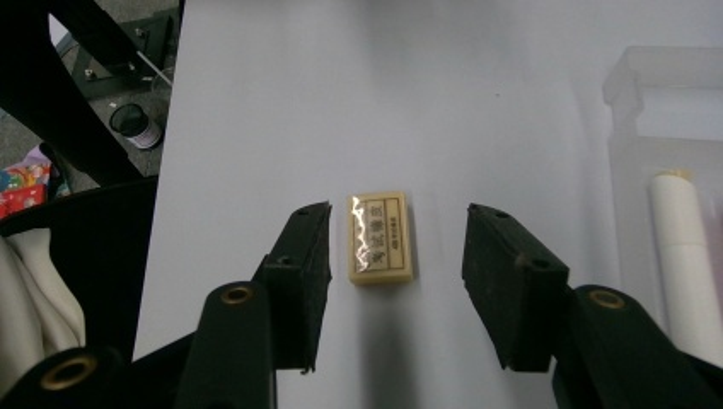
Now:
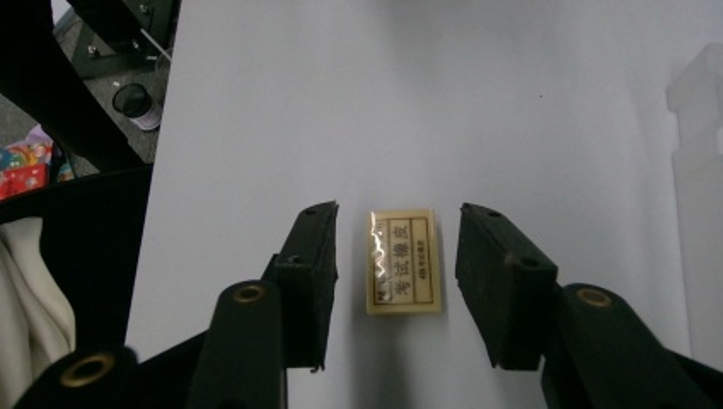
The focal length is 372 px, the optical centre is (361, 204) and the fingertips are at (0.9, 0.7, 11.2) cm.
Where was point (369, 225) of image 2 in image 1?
[350, 206]
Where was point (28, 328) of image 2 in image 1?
[40, 326]
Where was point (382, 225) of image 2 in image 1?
[361, 206]
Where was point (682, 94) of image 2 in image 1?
[614, 89]
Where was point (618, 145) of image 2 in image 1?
[563, 134]
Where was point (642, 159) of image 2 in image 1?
[583, 145]
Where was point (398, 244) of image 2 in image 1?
[374, 221]
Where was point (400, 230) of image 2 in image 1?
[376, 210]
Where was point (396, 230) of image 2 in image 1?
[372, 210]
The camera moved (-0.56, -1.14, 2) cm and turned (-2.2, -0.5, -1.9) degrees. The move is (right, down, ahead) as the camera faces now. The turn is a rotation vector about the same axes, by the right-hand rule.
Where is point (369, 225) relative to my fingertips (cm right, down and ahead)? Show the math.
In image 1: (350, 206)
Lens distortion: small
Without the rotation = (350, 206) rotated by (2.2, 0.5, 1.9) degrees = (353, 191)
Disparity in y = 191 - 225 = -34 px
Pixels from centre = 191 - 204 = -13 px
Depth = (focal length × move down - pixels from centre × move ahead) / disparity = (372 × (-1.14) - (-13) × 2) / (-34) = (-424.08 - (-26)) / (-34) = -398.08 / (-34) = 11.7 cm
Right of the camera = (x - centre x) × depth / focal length = (369 - 361) × 11.7 / 372 = 0.3 cm
Down from the camera = (y - centre y) × depth / focal length = (225 - 204) × 11.7 / 372 = 0.7 cm
Offset = (right, down, depth) - fingertips = (0.3, 0.7, 11.7) - (0.9, 0.7, 11.2) = (-0.6, 0.0, 0.5) cm
Between the fingers? yes
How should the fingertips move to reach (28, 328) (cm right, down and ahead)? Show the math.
In image 1: (40, 326)
Lens distortion: small
Without the rotation = (40, 326) rotated by (2.2, 0.5, 1.9) degrees = (46, 299)
Disparity in y = 299 - 328 = -29 px
Pixels from centre = 299 - 204 = 95 px
Depth = (focal length × move down - pixels from centre × move ahead) / disparity = (372 × (-1.14) - 95 × 2) / (-29) = (-424.08 - 190) / (-29) = -614.08 / (-29) = 21.2 cm
Right of the camera = (x - centre x) × depth / focal length = (28 - 361) × 21.2 / 372 = -19.0 cm
Down from the camera = (y - centre y) × depth / focal length = (328 - 204) × 21.2 / 372 = 7.1 cm
Offset = (right, down, depth) - fingertips = (-19.0, 7.1, 21.2) - (0.9, 0.7, 11.2) = (-19.9, 6.4, 10.0) cm
Between the fingers? no
